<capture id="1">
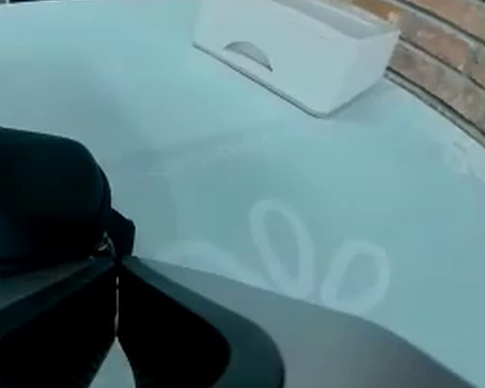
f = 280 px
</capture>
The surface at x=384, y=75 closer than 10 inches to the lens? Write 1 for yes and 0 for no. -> 0
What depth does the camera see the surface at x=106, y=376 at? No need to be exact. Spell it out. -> Four inches.
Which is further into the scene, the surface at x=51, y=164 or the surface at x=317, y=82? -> The surface at x=317, y=82.
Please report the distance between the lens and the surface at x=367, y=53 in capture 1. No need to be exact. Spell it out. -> Twelve inches.
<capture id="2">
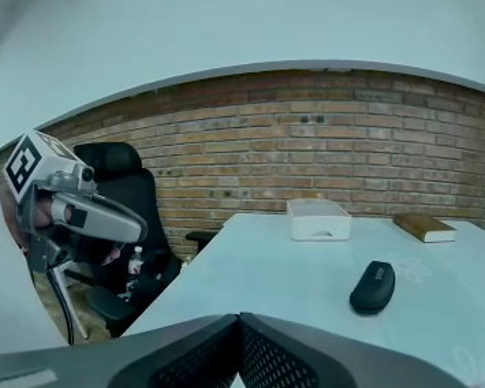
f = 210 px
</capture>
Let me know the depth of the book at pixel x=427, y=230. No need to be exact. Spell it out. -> Twenty-two inches.
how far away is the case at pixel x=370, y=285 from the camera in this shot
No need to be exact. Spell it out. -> Twelve inches.
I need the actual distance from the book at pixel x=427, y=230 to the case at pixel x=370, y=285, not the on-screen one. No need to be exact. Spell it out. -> Nineteen inches.
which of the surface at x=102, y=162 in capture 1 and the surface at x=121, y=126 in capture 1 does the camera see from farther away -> The surface at x=121, y=126 in capture 1.
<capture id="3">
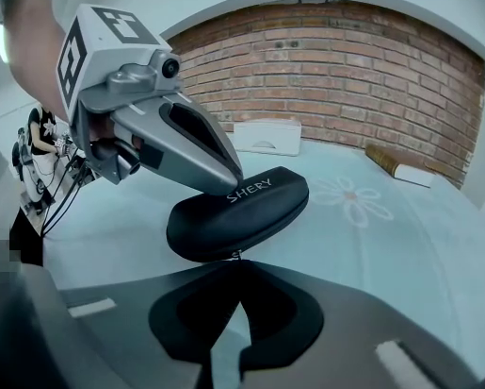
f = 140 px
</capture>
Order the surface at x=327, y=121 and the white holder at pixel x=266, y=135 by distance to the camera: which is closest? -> The white holder at pixel x=266, y=135.
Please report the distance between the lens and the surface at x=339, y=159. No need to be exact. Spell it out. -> Sixteen inches.
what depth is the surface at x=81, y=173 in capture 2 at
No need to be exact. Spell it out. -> Nine inches.
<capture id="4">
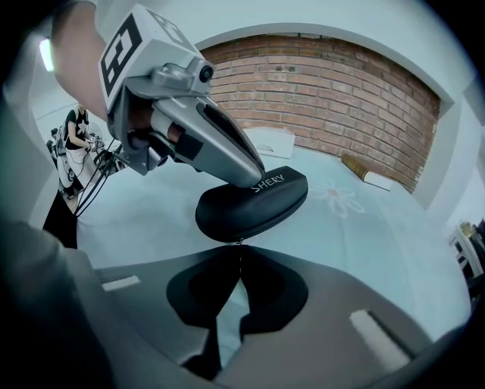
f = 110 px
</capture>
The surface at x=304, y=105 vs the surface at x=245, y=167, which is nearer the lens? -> The surface at x=245, y=167.
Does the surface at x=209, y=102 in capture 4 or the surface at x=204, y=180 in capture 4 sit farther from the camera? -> The surface at x=204, y=180 in capture 4.
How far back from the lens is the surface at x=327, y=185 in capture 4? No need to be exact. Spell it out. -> Ten inches.
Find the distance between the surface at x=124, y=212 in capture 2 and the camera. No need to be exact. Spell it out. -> Eight inches.
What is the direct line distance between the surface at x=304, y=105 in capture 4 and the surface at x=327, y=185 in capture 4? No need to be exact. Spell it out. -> Twenty-two inches.
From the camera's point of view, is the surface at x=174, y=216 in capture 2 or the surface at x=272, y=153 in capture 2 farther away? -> The surface at x=174, y=216 in capture 2.
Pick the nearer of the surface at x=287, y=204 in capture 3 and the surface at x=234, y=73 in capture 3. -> The surface at x=287, y=204 in capture 3.
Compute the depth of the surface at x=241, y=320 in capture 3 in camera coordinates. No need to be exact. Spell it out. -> Four inches.
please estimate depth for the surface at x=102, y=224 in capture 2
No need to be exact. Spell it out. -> Seven inches.
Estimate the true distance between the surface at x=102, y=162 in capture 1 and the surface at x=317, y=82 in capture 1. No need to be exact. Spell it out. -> Nine inches.
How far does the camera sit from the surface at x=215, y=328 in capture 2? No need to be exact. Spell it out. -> Three inches.
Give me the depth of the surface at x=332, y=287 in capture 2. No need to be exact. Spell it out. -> Fifteen inches.
